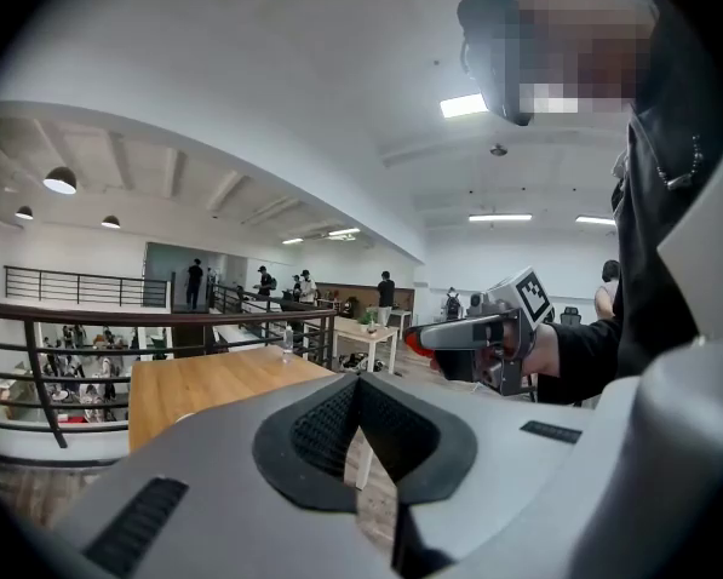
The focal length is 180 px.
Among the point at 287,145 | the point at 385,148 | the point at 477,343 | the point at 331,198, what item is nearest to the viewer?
the point at 477,343

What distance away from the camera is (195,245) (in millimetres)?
3958

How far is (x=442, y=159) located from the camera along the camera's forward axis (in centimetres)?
210.1

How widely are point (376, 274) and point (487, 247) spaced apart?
9.204 feet

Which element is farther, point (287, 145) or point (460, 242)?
point (460, 242)

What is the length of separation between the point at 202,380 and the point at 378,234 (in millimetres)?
2274

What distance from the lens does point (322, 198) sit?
152.3 centimetres

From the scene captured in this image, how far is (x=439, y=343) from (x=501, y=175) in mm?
3278

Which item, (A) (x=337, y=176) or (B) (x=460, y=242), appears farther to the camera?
(B) (x=460, y=242)

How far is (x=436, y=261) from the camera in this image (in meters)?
4.090

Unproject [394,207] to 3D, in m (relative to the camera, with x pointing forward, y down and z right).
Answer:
(2.663, -1.263, 0.502)

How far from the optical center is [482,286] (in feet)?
11.649

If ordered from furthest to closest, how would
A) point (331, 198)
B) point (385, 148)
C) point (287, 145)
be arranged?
point (385, 148) > point (331, 198) > point (287, 145)

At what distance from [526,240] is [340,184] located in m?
3.997

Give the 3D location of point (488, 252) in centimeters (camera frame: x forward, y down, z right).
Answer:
(351.4, -81.2, 278.9)

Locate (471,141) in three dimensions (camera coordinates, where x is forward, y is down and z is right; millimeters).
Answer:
(1655, -1800, 1328)

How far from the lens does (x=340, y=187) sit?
1.700 metres

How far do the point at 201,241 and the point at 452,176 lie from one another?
6.090m

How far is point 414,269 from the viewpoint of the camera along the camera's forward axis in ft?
14.275

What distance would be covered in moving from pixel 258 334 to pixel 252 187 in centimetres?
308.0

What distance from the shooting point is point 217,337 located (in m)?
3.884

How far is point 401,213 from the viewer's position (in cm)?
287.0
